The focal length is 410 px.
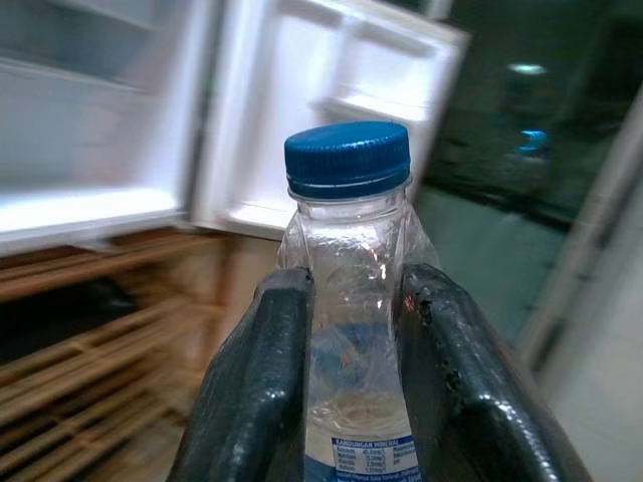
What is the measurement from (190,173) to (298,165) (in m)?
0.712

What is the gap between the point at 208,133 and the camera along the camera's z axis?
0.714 metres

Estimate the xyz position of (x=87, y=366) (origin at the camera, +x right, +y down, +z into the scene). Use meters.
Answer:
(-0.369, 0.205, 0.638)

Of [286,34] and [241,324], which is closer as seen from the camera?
[241,324]

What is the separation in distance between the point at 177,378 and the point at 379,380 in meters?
0.895

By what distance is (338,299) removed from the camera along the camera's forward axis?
0.324ft

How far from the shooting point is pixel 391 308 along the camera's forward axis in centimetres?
9.5

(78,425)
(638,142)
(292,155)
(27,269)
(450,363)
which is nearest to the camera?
(450,363)

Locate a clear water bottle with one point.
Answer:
(347, 332)

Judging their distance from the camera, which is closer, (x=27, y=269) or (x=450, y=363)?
(x=450, y=363)

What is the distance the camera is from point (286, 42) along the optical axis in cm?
62.9

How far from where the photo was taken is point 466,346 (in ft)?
0.203

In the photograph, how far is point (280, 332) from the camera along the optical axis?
6.5 centimetres

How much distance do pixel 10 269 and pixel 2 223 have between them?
8.9 centimetres

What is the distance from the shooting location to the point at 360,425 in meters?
0.105

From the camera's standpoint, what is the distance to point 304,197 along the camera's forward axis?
0.094 meters

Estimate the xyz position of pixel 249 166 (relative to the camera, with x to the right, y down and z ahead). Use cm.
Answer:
(-12.3, -12.0, 69.6)
